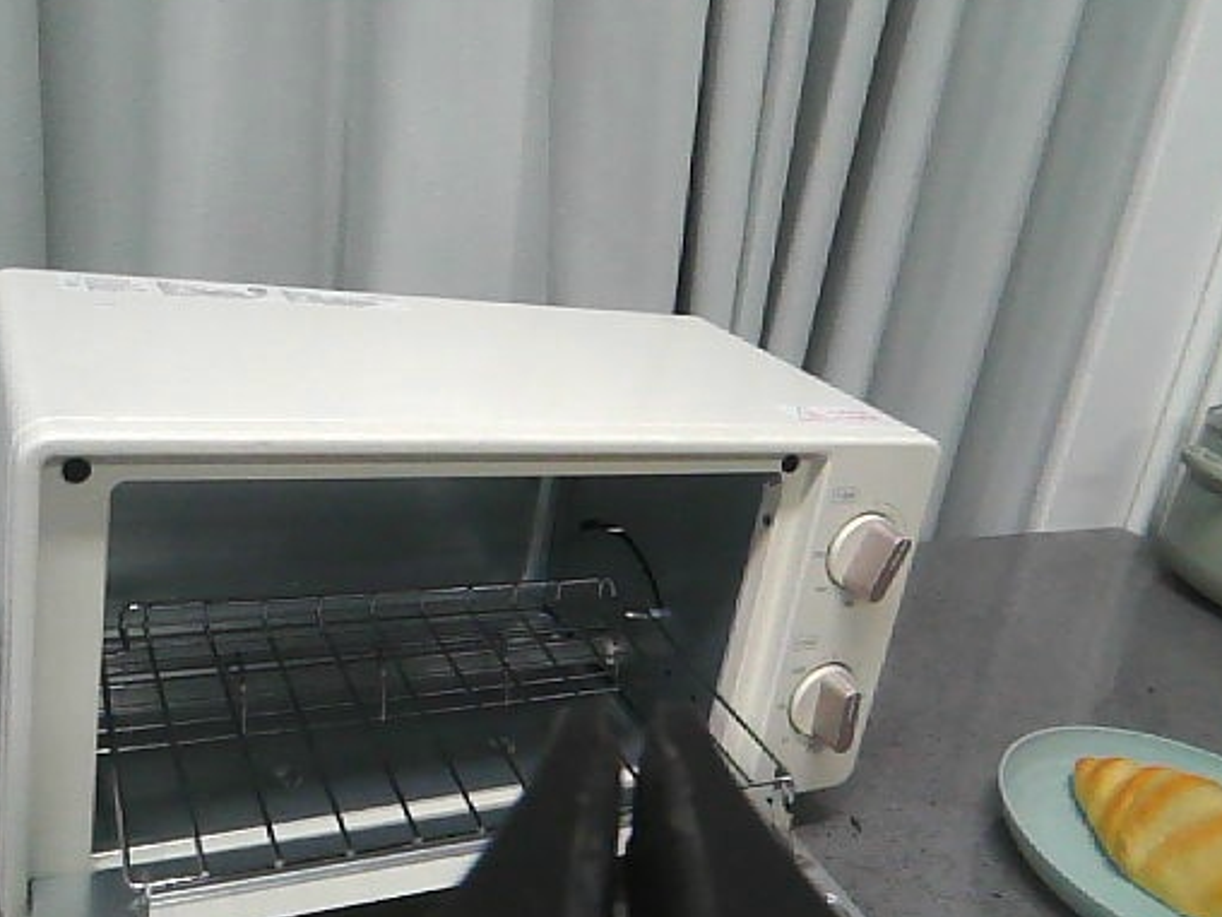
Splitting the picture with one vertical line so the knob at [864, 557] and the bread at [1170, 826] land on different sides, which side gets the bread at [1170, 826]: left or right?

Right

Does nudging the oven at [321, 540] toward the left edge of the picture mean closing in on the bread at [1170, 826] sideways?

No

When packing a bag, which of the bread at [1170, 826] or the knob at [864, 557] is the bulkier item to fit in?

The bread

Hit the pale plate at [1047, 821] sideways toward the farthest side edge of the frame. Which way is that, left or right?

Left

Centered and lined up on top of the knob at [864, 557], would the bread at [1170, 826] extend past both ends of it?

Yes

